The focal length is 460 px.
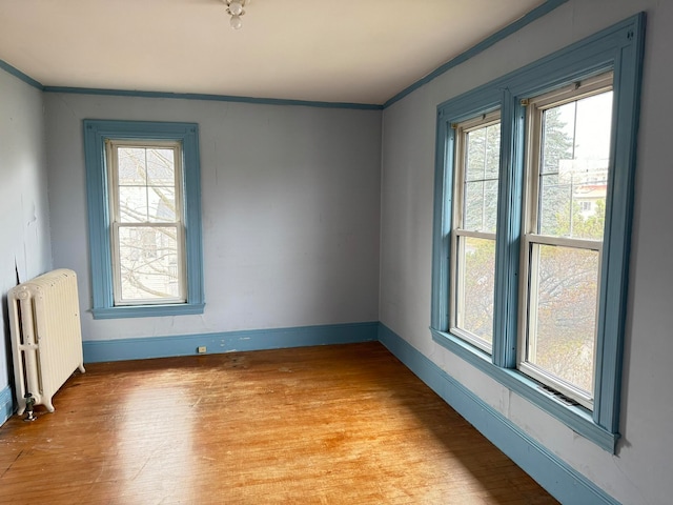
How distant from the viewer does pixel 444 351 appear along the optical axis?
3.52m

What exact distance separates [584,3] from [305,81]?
2.26 meters

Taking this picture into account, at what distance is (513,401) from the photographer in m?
2.71

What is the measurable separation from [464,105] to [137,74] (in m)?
2.55

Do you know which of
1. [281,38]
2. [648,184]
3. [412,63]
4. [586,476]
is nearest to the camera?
[648,184]

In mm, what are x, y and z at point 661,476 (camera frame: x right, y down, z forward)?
(1296, 890, 1817)

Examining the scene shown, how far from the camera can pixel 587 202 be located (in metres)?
2.24

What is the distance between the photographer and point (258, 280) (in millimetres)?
4688

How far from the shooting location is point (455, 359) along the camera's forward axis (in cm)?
336

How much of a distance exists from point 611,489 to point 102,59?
3.99m

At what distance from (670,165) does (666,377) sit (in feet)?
2.69

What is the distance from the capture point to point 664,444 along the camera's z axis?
5.92 feet

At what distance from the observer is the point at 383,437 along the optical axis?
9.82ft

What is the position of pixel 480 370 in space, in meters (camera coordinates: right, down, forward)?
(0.96, 0.79, 3.05)

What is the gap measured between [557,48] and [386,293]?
296 cm

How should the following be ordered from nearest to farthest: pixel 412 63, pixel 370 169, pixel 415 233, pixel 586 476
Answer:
1. pixel 586 476
2. pixel 412 63
3. pixel 415 233
4. pixel 370 169

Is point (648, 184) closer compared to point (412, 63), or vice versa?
point (648, 184)

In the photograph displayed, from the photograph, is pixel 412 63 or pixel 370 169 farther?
pixel 370 169

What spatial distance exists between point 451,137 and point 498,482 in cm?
230

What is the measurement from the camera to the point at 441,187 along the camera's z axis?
3.48m

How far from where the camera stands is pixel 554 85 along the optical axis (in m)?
2.34

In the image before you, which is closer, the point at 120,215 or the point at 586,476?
the point at 586,476

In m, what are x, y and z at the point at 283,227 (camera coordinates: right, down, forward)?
(-0.54, -0.25, 4.67)
